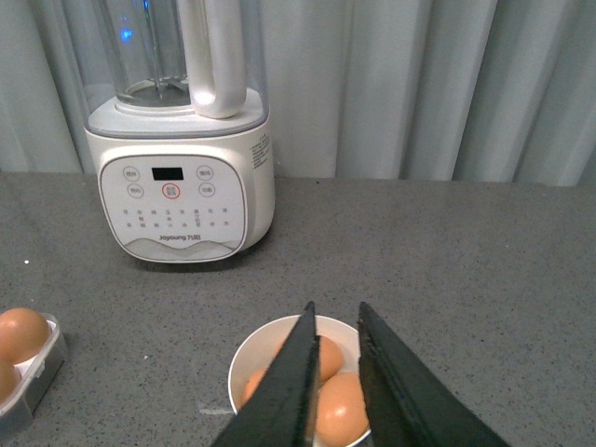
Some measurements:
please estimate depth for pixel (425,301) 40.8 cm
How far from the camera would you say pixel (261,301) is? 40.6 cm
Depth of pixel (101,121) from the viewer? 37.4 cm
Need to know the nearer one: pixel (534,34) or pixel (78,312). pixel (78,312)
